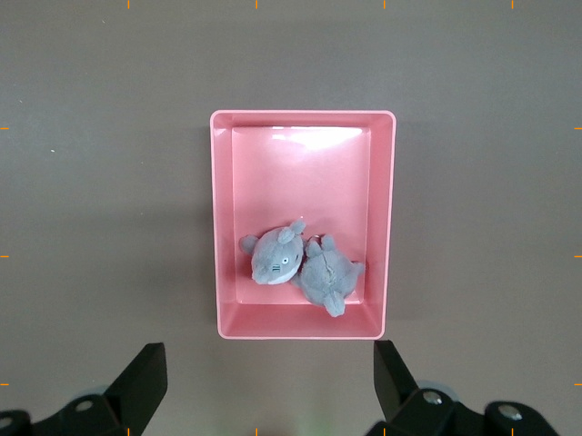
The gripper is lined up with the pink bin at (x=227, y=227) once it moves 3.4 inches to the left and 0.1 inches up.
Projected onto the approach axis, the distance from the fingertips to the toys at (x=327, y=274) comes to 14.0 inches.
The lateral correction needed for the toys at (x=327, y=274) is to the right.
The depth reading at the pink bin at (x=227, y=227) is 21.5 inches.
